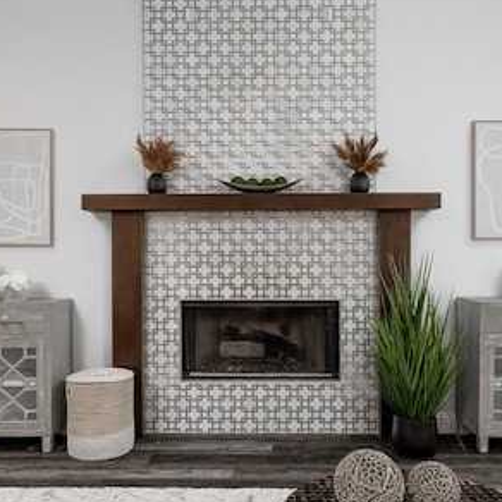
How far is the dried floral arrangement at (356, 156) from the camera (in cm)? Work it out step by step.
Edges: (333, 152), (387, 152)
Physical size: about 33.8 cm
Apparent size = 387 - 333 = 54 px
Focal length: about 570 px
Distance from the camera = focal length * physical size / apparent size = 570 * 33.8 / 54 = 356.8 cm
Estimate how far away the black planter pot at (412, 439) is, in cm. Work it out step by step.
Edges: (391, 437), (438, 437)
Physical size: about 27.0 cm
Apparent size = 438 - 391 = 47 px
Distance from the camera = focal length * physical size / apparent size = 570 * 27.0 / 47 = 327.4 cm
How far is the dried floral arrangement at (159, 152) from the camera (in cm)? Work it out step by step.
Edges: (138, 153), (184, 153)
Physical size: about 28.7 cm
Apparent size = 184 - 138 = 46 px
Distance from the camera = focal length * physical size / apparent size = 570 * 28.7 / 46 = 355.6 cm
